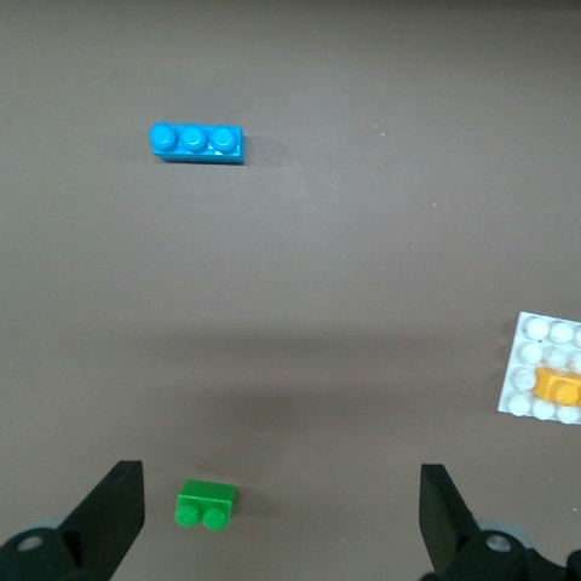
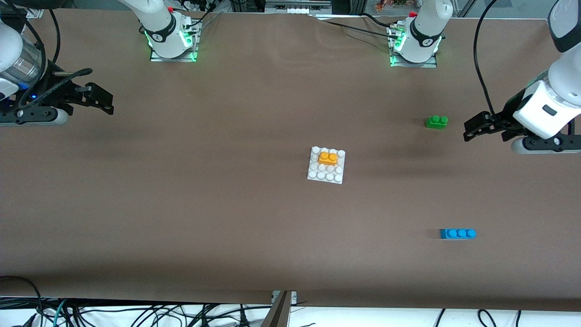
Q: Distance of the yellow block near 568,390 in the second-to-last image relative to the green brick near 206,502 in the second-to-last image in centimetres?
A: 43.8
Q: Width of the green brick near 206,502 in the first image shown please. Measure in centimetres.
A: 6.6
